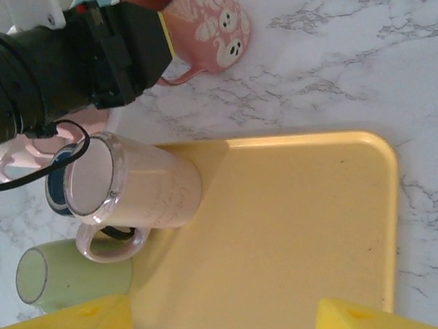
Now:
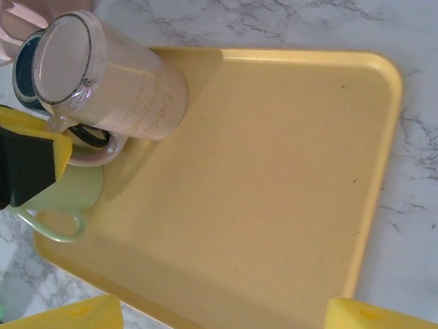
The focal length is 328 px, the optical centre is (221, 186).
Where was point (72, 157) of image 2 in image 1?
[103, 255]
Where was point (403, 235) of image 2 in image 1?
[428, 298]
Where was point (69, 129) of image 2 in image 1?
[99, 230]
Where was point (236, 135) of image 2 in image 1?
[251, 215]
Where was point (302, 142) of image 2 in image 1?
[313, 217]
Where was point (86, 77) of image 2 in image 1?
[111, 189]
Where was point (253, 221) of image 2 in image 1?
[279, 298]
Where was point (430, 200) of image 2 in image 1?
out of view
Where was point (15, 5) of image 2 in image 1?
hidden
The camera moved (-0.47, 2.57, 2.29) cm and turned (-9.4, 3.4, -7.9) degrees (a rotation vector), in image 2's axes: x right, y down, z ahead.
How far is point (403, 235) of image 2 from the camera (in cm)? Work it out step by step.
In image 1: (428, 298)
Lens distortion: small
Corrected for the turn = (428, 298) rotated by (9.4, -3.4, 7.9) degrees = (381, 262)
Shift in y = 262 - 235 = 27 px
Pixels from centre = 262 - 186 = 76 px
Depth = (focal length · move down - pixels from centre · move ahead) / shift = (328 · 2.57 - 76 · 2.29) / 27 = (842.96 - 174.04) / 27 = 668.92 / 27 = 24.8 cm
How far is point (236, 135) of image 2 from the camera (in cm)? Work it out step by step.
In image 1: (251, 215)
Lens distortion: small
Corrected for the turn = (251, 215) rotated by (9.4, -3.4, 7.9) degrees = (231, 164)
Shift in y = 164 - 135 = 29 px
Pixels from centre = 164 - 186 = -22 px
Depth = (focal length · move down - pixels from centre · move ahead) / shift = (328 · 2.57 - (-22) · 2.29) / 29 = (842.96 - (-50.38)) / 29 = 893.34 / 29 = 30.8 cm
